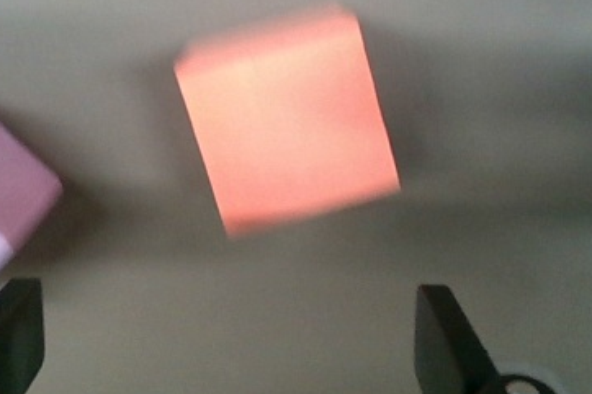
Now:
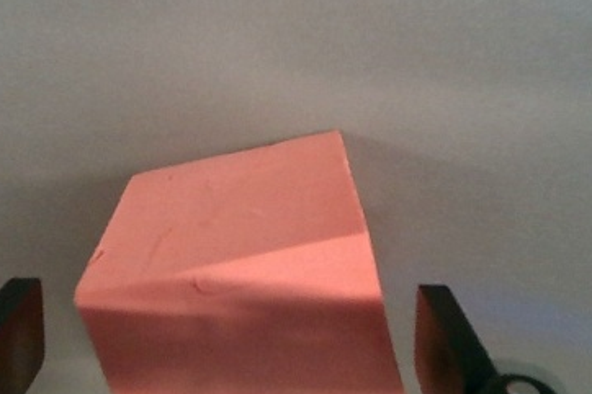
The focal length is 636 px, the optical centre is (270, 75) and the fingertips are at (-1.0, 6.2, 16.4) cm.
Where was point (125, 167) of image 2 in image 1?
[180, 34]
